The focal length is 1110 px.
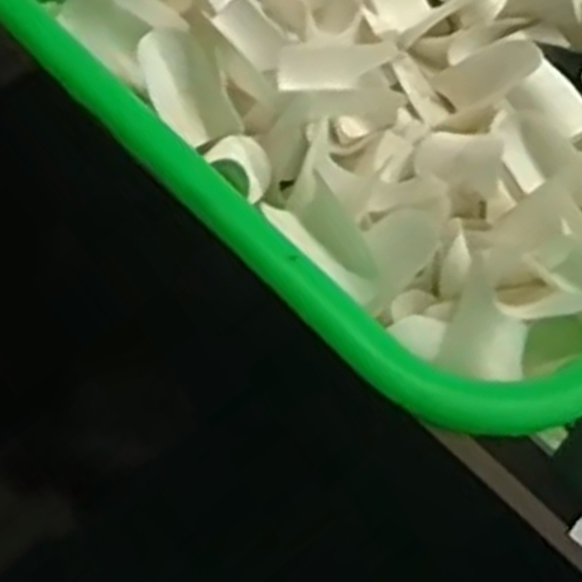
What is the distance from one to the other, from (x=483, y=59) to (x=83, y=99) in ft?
0.625

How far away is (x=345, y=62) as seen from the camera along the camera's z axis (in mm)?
499

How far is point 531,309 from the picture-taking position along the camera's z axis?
438 mm

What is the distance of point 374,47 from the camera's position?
505 mm

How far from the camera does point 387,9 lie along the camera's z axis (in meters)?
0.535

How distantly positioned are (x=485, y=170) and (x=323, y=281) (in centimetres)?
11.8

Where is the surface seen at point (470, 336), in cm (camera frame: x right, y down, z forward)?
(7.1, 1.8, 44.1)

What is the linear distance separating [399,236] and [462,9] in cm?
15.7

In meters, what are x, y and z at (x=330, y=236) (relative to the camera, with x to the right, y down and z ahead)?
(0.016, -0.022, 0.452)

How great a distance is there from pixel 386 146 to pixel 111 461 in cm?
93.9

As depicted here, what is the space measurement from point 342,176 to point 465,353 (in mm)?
93

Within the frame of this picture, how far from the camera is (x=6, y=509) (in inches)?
49.77

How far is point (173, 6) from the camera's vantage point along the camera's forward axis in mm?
505

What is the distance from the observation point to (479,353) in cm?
43.3

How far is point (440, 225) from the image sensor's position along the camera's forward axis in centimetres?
46.7

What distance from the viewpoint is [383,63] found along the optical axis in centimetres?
51.1

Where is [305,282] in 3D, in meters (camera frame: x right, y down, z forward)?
(0.005, -0.003, 0.399)
